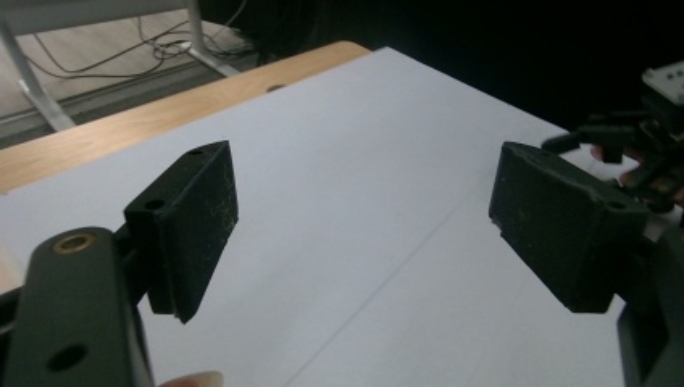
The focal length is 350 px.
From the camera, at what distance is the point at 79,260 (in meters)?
0.06

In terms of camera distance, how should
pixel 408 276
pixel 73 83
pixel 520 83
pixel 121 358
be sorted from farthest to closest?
pixel 73 83 > pixel 520 83 > pixel 408 276 > pixel 121 358

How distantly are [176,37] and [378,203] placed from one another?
2286 mm

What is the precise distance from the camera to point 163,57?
1.98m

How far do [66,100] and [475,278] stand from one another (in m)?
1.91

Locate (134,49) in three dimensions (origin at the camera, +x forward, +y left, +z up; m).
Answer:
(1.993, 1.188, 0.830)

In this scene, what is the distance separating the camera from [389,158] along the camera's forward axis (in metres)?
0.42

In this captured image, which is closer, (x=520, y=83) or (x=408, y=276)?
(x=408, y=276)

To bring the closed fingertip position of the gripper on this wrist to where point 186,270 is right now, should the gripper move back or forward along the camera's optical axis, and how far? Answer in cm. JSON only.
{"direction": "back", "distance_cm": 3.1}

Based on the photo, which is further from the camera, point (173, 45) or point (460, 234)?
point (173, 45)

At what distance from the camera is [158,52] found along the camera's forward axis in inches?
79.19

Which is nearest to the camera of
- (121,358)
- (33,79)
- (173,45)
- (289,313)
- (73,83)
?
(121,358)

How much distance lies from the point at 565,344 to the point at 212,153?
0.32m

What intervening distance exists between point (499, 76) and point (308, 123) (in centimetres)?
96.7

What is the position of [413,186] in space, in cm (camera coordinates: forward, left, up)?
(39.5, -8.1, 0.8)

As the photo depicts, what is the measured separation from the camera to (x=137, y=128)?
44.0 cm

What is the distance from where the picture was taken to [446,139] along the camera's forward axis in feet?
1.55

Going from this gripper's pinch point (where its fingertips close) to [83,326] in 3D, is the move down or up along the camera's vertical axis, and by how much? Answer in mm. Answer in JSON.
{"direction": "down", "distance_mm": 23}

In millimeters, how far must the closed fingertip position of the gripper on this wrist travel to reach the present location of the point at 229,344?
196

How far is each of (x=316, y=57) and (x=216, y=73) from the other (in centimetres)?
147.3

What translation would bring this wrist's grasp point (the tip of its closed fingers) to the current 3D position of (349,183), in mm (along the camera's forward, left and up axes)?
(276, -4, 7)

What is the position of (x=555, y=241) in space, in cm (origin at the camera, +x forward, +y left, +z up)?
(8.3, -5.1, -1.1)

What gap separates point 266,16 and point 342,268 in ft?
6.25

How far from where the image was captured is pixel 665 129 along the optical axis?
1.106 ft

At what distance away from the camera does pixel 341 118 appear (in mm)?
475

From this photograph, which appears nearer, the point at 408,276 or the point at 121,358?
the point at 121,358

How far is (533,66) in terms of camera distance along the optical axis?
1071 mm
